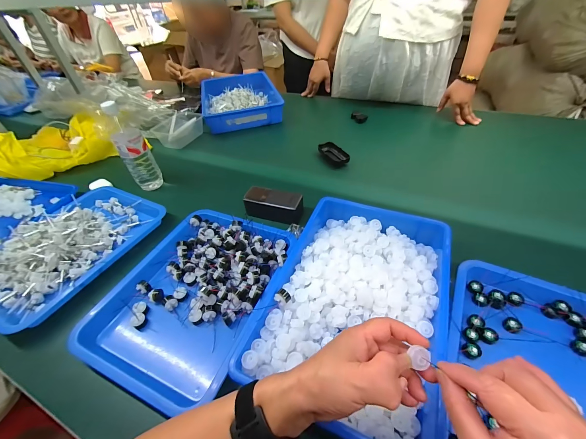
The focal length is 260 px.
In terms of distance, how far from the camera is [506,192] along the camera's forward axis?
2.439 feet

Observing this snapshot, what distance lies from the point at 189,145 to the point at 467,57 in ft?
3.242

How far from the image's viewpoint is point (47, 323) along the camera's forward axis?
451 mm

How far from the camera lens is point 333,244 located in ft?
1.529

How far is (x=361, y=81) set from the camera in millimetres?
1009

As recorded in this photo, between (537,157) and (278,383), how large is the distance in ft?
2.974

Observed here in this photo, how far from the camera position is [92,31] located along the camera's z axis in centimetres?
167.7

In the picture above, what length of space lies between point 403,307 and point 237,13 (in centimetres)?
147.5

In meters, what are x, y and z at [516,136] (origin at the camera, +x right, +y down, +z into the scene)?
(0.679, -0.252, 0.787)

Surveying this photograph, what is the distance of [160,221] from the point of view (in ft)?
2.005

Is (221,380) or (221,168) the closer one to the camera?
(221,380)

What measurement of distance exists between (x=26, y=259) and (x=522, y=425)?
0.741 metres

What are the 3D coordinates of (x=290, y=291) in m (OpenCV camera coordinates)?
(-0.004, 0.114, 0.408)

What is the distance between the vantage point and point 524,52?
1677 millimetres

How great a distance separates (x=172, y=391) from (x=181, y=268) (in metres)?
0.205

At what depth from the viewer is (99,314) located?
0.428 m

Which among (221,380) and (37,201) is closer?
(221,380)

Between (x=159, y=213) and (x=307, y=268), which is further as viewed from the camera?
(x=159, y=213)

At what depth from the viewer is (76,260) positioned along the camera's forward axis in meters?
0.527

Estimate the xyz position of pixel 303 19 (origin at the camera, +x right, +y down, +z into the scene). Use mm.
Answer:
(56, -1023, 1324)

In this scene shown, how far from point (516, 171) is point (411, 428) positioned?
0.772m

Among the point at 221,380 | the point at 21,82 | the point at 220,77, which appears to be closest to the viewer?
the point at 221,380

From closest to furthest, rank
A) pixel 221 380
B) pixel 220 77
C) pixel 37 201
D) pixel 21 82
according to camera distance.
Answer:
pixel 221 380
pixel 37 201
pixel 220 77
pixel 21 82
